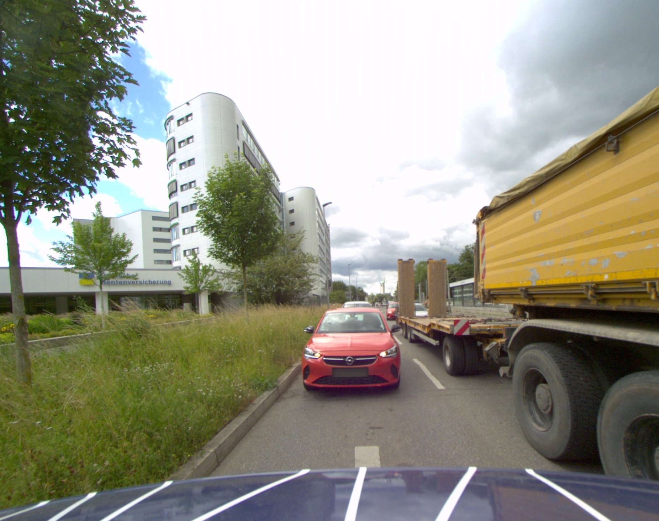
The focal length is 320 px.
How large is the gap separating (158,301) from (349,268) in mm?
29147

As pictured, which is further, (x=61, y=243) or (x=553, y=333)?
(x=61, y=243)

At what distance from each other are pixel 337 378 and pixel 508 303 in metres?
2.56

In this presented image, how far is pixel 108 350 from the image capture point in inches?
262

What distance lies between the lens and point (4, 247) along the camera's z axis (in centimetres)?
446

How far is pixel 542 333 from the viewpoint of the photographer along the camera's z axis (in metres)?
3.40

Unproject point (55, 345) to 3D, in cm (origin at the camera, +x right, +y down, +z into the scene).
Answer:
(-1085, 348, 1386)

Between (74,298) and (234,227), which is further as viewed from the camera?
(74,298)

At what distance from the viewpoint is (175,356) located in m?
7.09

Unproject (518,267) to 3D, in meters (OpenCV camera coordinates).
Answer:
(1.85, 0.06, 3.00)

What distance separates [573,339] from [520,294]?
60cm

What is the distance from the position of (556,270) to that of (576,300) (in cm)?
27

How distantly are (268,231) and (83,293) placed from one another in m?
35.9

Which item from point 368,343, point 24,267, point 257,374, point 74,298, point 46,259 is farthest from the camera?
point 74,298

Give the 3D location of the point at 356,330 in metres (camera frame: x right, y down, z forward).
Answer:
(0.72, 1.81, 8.20)

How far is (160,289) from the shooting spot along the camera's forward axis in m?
38.8

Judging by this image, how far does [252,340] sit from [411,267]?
9.29 metres

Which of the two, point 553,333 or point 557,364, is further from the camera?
point 553,333

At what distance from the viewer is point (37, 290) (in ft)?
113

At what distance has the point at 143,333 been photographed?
7.96 metres

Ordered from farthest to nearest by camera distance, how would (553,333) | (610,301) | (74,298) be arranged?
(74,298)
(553,333)
(610,301)

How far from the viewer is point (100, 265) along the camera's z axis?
58.4 feet

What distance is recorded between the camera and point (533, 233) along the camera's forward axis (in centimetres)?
275
